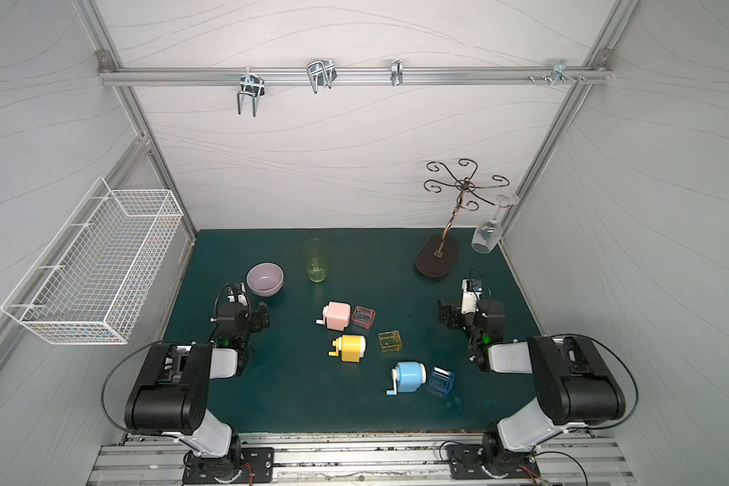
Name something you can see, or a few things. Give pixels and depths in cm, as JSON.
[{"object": "yellow transparent tray", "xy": [393, 339], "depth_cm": 96.6}, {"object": "green glass tumbler", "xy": [316, 258], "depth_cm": 100.2}, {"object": "red transparent tray", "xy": [364, 319], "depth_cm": 99.5}, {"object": "lilac ceramic bowl", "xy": [266, 279], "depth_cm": 104.7}, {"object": "copper glass holder stand", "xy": [439, 254], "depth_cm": 114.4}, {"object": "white wire basket", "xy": [113, 248], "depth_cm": 75.6}]
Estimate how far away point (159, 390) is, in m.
0.47
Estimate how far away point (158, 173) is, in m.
1.03
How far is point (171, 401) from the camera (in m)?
0.45
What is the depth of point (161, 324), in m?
1.04
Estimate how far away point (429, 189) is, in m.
0.89
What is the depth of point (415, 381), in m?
0.81
